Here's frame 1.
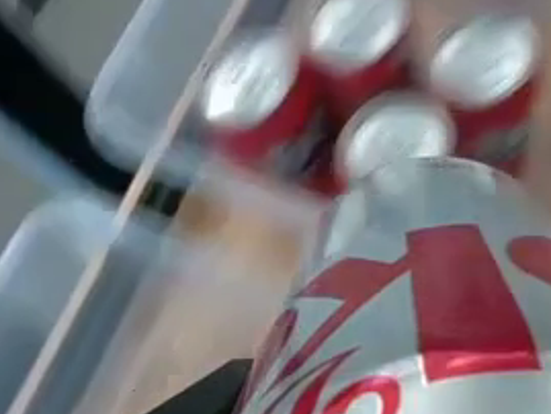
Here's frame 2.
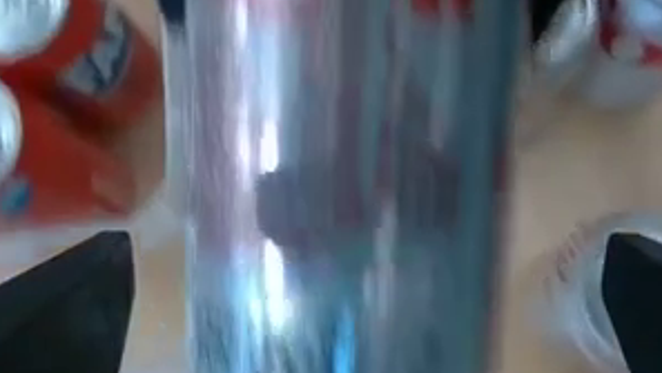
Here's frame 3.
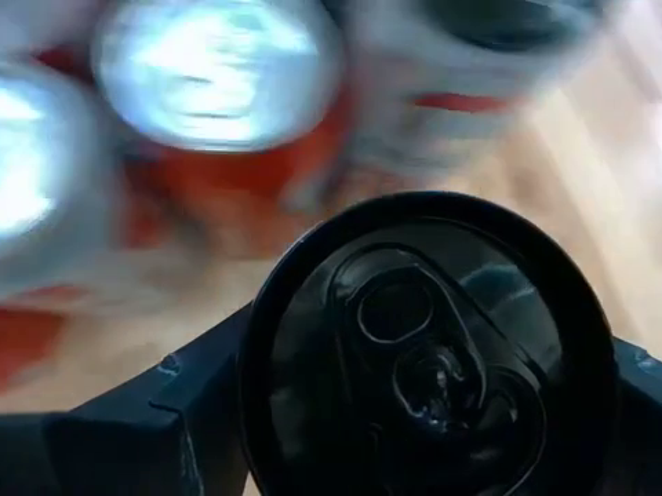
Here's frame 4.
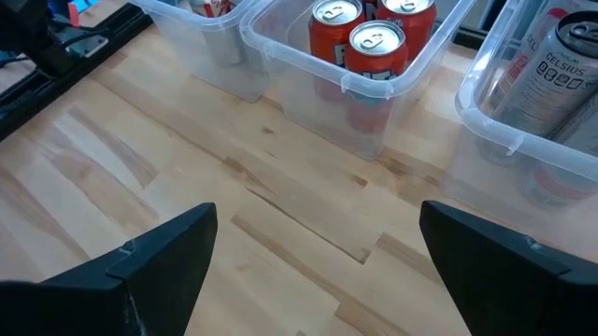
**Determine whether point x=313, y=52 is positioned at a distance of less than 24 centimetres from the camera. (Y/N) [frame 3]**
Y.

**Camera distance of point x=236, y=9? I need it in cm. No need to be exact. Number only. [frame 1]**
44

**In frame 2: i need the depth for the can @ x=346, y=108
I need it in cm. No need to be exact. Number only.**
12

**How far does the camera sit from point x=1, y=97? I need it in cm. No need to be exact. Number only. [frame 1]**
103

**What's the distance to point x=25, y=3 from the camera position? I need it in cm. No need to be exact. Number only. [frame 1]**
194

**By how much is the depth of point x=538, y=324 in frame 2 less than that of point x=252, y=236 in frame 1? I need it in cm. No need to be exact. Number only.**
10

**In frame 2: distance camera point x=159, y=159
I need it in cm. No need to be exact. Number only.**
42

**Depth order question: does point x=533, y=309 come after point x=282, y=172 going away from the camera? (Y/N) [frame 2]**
Y.

